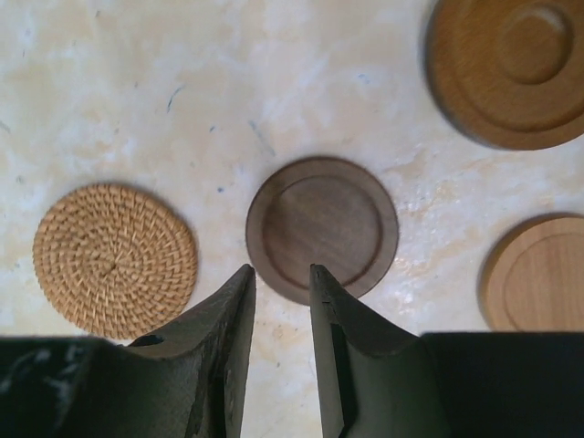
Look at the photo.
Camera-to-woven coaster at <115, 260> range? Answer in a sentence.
From the lens, the woven coaster at <115, 260> is about 21.7 cm away.
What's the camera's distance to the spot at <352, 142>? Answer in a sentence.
Measured from the camera, the spot at <352, 142> is 20.6 cm away.
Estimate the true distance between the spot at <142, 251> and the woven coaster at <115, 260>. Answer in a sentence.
Measured point to point, the spot at <142, 251> and the woven coaster at <115, 260> are 1.8 cm apart.
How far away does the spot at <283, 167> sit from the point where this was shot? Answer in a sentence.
Along the camera's viewing axis, the spot at <283, 167> is 20.9 cm out.
